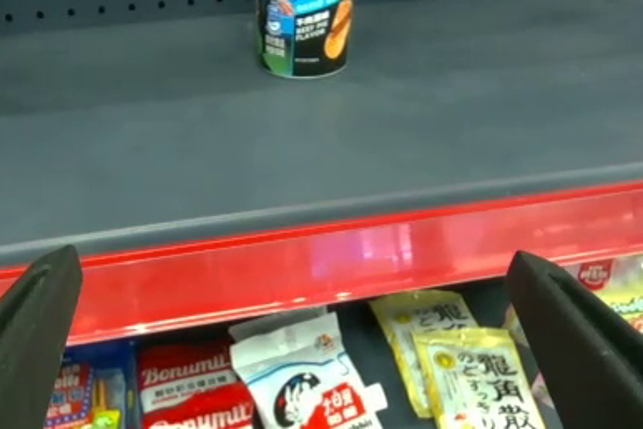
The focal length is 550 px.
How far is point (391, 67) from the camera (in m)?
0.396
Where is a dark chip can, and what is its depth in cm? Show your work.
Location: (304, 25)
Opposite edges: (260, 30), (351, 30)
Apparent size = 351 − 260 = 91 px
Physical size ≈ 6.2 cm
Depth = focal length × physical size / apparent size = 550 × 6.2 / 91 = 37.5 cm
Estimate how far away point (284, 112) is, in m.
0.345
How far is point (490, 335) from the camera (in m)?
0.721
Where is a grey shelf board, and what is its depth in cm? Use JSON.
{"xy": [225, 142], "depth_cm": 31.7}
